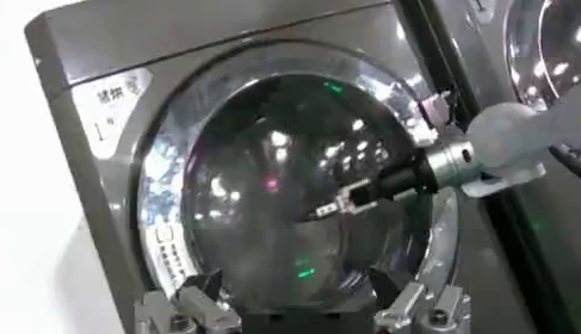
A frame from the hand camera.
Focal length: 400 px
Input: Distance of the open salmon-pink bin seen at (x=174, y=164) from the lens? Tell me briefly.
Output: I can't see the open salmon-pink bin here.
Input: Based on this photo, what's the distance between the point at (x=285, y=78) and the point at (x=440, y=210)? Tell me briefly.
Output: A string stretched from the point at (x=285, y=78) to the point at (x=440, y=210) would measure 336 mm.
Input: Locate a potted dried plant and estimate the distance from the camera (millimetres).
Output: The camera can't see the potted dried plant from here.
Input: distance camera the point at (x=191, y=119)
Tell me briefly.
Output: The depth of the point at (x=191, y=119) is 611 mm.
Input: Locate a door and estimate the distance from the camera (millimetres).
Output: (x=286, y=183), 676 mm
